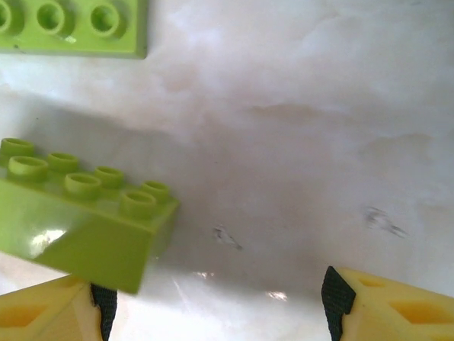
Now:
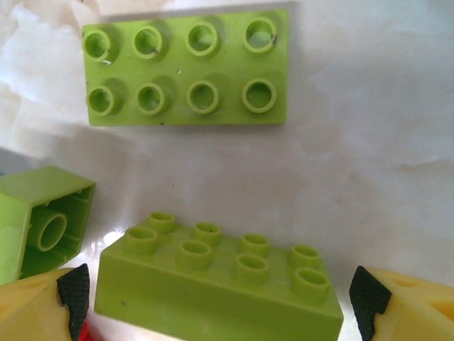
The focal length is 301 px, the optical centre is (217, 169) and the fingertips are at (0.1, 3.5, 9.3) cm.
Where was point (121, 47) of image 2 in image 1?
out of view
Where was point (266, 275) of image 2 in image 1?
[98, 191]
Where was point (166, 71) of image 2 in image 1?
out of view
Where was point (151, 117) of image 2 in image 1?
[1, 36]
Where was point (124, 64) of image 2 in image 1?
out of view
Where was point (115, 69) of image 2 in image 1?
out of view
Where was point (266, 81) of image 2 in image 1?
[110, 4]
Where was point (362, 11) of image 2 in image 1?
out of view
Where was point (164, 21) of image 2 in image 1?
out of view
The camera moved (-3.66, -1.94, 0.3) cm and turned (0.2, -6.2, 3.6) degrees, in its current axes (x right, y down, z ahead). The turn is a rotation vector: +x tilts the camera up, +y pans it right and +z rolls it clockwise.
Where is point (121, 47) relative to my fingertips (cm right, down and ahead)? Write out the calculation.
Match in image 1: out of view, so can't triangulate
Depth by eye ≈ 9.2 cm
Right of the camera = (x − centre x) × depth ÷ focal length = (121 − 217) × 9.2 ÷ 301 = -2.9 cm
Down from the camera = (y − centre y) × depth ÷ focal length = (47 − 169) × 9.2 ÷ 301 = -3.7 cm
From the fingertips = (right, down, depth) − fingertips = (-2.9, -3.7, 9.2) − (0.1, 3.5, 9.3) = (-3.0, -7.2, -0.1) cm
Between the fingers? no
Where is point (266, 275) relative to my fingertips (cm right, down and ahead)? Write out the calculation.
Match in image 1: (98, 191)
Lens distortion: small
With the camera's turn undone = (98, 191) rotated by (-0.2, 6.2, -3.6) degrees = (136, 197)
Disparity in x = 136 − 266 = -130 px
Pixels from centre = 136 − 217 = -81 px
Depth = (focal length × move right − pixels from centre × move ahead) ÷ disparity = (301 × (-3.66) − (-81) × 0.3) ÷ (-130) = (-1101.66 − (-24.3)) ÷ (-130) = -1077.36 ÷ (-130) = 8.3 cm
Right of the camera = (x − centre x) × depth ÷ focal length = (266 − 217) × 8.3 ÷ 301 = 1.4 cm
Down from the camera = (y − centre y) × depth ÷ focal length = (275 − 169) × 8.3 ÷ 301 = 2.9 cm
From the fingertips = (right, down, depth) − fingertips = (1.4, 2.9, 8.3) − (0.1, 3.5, 9.3) = (1.3, -0.6, -1.0) cm
Between the fingers? yes
